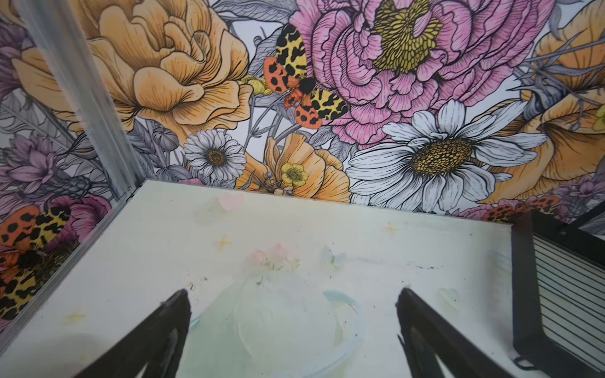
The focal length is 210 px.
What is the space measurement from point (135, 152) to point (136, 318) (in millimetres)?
313

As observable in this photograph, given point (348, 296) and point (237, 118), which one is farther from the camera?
point (237, 118)

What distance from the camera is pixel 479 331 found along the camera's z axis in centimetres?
31.2

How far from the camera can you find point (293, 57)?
12.74 inches

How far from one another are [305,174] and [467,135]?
0.306 meters

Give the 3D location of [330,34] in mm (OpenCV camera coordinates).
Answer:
(51, -197, 304)

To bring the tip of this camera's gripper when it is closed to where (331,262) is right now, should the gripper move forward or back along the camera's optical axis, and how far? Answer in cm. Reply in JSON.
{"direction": "forward", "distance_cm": 27.3}

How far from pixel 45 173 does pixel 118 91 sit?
161 mm

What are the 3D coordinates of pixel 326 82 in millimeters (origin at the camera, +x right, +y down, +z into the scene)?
(52, -150, 342)

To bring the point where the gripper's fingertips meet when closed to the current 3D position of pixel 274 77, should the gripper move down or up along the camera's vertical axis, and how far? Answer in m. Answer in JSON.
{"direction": "up", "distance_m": 0.209}

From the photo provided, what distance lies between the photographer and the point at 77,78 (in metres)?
0.332

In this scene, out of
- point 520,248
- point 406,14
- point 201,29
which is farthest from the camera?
point 520,248

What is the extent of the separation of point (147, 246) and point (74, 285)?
92mm

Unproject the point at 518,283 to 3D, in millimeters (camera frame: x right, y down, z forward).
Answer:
(355, 151, 336)

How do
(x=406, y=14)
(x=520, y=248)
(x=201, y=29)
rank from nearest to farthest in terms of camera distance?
1. (x=406, y=14)
2. (x=201, y=29)
3. (x=520, y=248)

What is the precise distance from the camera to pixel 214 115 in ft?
1.281

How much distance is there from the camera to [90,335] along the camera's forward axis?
26.2 centimetres

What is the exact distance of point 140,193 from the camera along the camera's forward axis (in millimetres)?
431

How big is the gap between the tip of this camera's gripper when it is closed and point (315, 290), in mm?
260

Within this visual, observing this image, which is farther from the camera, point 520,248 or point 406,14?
point 520,248

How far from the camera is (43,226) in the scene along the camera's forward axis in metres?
0.326

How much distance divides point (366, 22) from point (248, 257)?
375 mm

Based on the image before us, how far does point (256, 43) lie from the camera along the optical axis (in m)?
0.316

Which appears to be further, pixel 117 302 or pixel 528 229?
pixel 528 229

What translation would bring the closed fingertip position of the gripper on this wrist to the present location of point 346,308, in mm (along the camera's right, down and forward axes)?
(77, 125, 220)

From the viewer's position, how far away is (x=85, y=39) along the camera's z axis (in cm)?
32.2

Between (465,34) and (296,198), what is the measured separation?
36.8cm
